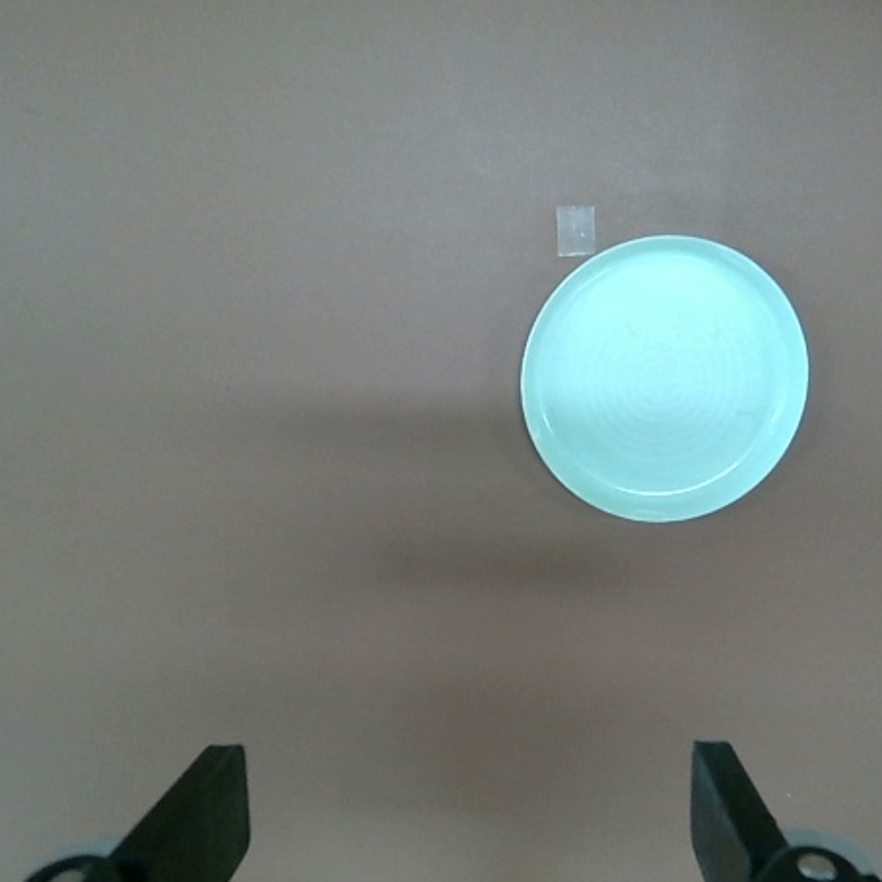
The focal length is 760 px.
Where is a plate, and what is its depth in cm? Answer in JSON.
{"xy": [663, 377], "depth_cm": 49.6}
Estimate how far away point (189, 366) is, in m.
0.50
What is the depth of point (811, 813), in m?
0.58
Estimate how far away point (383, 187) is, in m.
0.47
